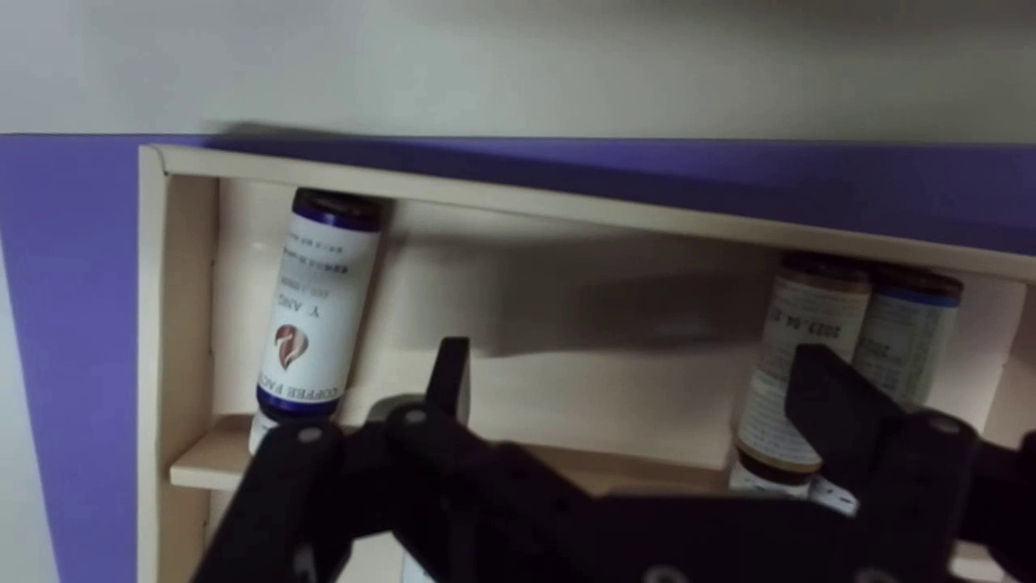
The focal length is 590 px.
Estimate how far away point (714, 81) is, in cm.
17.0
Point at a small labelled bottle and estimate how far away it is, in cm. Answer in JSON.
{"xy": [336, 219], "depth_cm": 15.4}
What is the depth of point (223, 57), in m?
0.168
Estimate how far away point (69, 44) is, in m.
0.167
